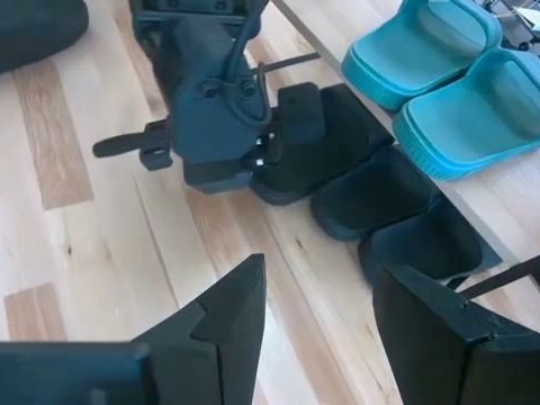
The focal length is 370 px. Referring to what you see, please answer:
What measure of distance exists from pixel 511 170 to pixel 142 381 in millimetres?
396

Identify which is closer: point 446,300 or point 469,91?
point 446,300

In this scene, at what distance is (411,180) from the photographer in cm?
46.0

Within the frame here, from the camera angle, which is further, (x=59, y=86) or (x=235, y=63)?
(x=59, y=86)

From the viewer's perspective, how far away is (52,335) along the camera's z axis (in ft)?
1.050

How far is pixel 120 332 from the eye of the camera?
33.3 cm

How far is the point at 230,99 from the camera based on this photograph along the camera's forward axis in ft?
0.746

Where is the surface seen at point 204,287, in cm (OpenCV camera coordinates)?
(-6.5, 8.5, 36.8)

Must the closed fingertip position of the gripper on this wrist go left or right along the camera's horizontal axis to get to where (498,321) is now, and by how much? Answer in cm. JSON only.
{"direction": "right", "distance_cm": 2.6}

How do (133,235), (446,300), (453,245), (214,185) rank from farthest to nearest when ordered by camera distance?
(453,245) > (133,235) > (214,185) > (446,300)

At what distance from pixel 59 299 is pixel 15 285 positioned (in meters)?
0.039

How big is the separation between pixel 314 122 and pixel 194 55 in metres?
0.143

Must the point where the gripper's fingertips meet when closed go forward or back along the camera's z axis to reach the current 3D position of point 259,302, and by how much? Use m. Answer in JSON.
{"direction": "back", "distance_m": 0.021}

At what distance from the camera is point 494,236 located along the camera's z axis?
30.1 cm

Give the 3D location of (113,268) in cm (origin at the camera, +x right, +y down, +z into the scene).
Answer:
(-15.0, 6.3, 35.6)

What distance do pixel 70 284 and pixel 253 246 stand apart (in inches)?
7.02

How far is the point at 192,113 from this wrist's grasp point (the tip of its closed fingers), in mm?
152

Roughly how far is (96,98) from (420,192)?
416 mm

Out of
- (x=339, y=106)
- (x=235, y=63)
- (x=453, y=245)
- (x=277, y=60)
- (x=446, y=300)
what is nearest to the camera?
(x=446, y=300)

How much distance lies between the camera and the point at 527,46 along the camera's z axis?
2623mm

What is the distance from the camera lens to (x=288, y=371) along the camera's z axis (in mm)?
350

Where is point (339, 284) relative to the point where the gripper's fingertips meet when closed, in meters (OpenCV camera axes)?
(0.062, 0.072, 0.298)

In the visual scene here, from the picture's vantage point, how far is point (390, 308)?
88 mm

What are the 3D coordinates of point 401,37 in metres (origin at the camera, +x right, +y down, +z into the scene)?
(0.134, -0.168, 0.367)

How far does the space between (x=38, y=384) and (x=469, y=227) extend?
1.609 ft

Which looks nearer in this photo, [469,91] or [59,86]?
[469,91]

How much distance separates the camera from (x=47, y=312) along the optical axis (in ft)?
1.070
